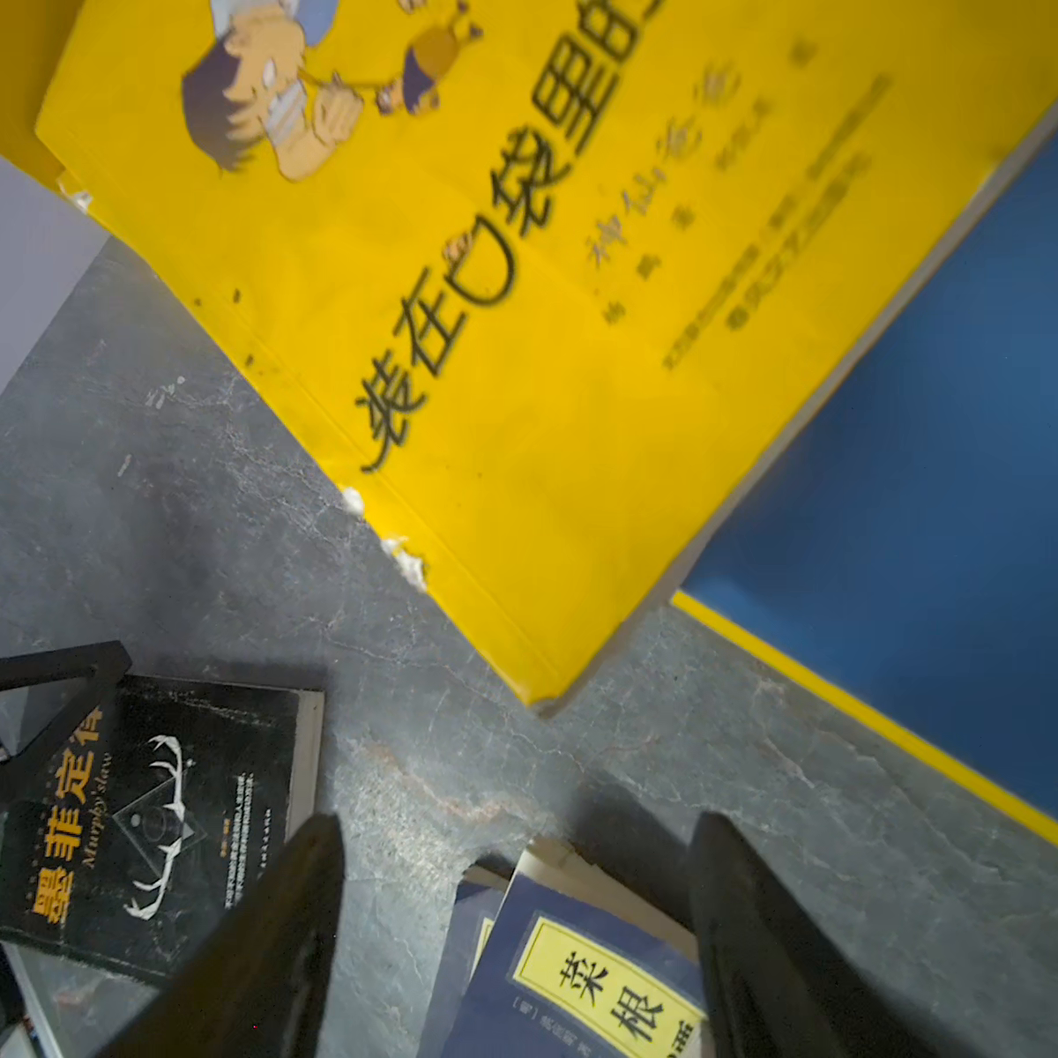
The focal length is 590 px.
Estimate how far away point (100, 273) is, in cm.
47.8
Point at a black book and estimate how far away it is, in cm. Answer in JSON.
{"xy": [166, 813], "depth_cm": 33.1}
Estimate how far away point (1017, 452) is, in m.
0.123
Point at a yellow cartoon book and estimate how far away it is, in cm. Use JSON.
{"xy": [536, 240], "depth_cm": 10.2}
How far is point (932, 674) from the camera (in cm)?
12.0
